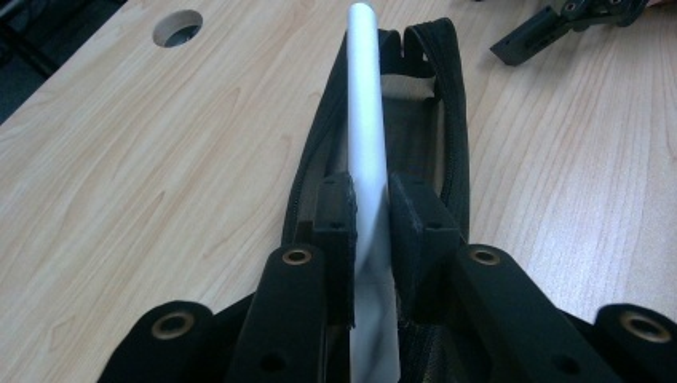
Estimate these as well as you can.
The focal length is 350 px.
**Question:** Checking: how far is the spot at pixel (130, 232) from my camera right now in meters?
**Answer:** 0.23

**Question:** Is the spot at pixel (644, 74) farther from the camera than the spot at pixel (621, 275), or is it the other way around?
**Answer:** spot at pixel (644, 74)

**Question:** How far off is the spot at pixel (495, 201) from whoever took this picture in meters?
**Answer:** 0.20

